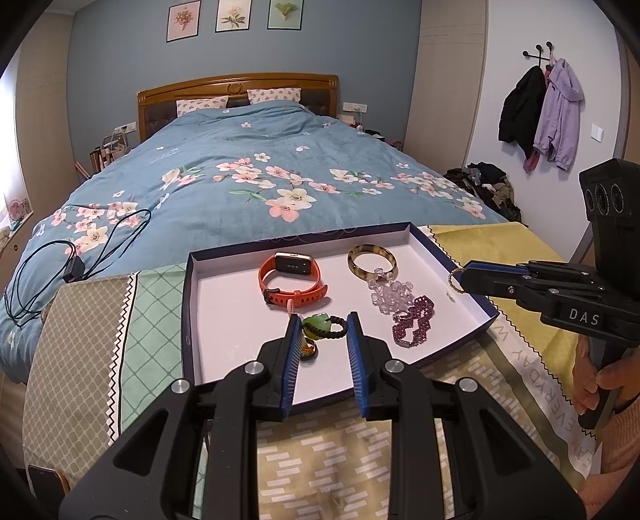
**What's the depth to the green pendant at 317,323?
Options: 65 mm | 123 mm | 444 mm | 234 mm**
123 mm

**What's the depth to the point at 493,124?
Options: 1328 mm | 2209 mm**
1328 mm

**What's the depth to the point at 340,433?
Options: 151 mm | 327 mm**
151 mm

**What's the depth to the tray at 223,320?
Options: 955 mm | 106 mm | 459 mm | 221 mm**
221 mm

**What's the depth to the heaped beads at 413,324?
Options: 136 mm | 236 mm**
236 mm

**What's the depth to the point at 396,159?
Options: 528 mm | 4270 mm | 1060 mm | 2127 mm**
1060 mm

